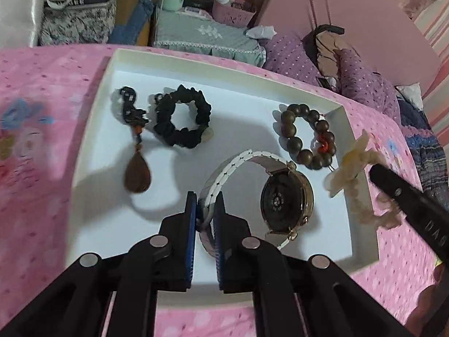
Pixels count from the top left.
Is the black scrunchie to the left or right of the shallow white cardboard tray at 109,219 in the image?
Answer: right
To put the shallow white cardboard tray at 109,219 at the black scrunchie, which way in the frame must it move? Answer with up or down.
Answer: up
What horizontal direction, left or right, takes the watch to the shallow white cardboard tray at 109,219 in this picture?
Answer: left
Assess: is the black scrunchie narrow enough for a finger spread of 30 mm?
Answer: No.
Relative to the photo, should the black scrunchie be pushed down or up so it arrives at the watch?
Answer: down
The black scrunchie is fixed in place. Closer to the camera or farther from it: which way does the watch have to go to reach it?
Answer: farther
